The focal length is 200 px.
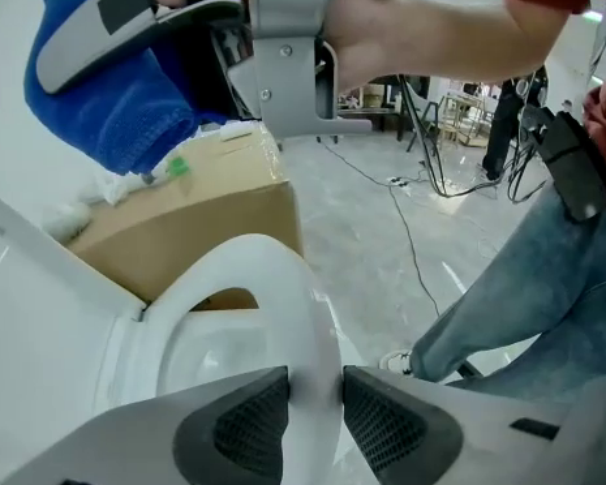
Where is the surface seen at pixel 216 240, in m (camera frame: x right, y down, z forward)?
(-0.165, -0.006, 0.364)

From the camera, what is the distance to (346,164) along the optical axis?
6.159 feet

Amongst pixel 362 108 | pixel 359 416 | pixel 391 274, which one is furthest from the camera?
pixel 362 108

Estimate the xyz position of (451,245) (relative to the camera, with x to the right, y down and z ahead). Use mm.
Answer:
(931, -6, 1057)

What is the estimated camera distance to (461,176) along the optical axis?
167.4 centimetres

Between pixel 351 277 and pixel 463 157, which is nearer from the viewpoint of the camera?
pixel 351 277

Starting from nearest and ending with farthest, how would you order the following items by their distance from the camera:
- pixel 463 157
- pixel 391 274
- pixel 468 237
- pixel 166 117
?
pixel 166 117
pixel 391 274
pixel 468 237
pixel 463 157

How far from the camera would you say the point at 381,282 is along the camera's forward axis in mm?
928

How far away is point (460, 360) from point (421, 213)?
44.73 inches

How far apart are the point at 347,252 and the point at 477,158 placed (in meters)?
2.595

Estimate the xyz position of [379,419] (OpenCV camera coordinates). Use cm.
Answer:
(3.4, 7.8, 6.3)

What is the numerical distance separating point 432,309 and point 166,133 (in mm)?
1052

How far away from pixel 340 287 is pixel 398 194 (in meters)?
0.985

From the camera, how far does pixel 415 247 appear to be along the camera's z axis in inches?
42.24

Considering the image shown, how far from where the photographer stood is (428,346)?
18.92 inches

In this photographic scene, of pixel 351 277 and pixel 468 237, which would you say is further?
pixel 468 237

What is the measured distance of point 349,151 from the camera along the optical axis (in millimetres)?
2121

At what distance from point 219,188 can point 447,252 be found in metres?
1.234

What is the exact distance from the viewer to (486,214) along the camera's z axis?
1.250 metres

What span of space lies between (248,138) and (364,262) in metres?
0.791

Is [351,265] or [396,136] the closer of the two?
[351,265]

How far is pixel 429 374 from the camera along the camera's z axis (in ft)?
1.517

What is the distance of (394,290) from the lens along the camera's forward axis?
0.889m
